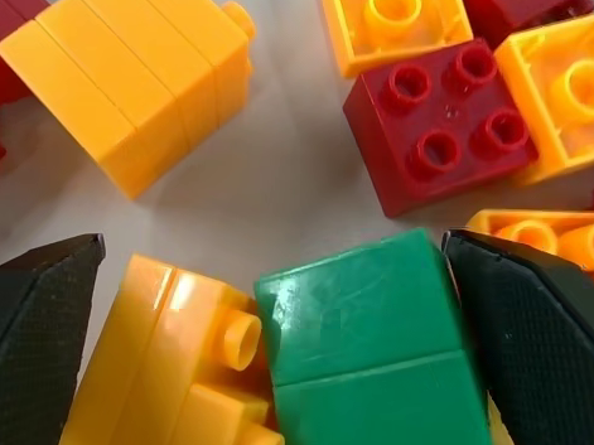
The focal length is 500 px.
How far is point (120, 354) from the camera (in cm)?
8.2
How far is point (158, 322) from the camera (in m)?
0.082
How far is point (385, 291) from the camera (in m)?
0.082
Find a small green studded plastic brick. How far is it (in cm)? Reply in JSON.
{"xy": [378, 396], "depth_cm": 7.8}
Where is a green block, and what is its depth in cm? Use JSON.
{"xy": [373, 305], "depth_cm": 8.2}
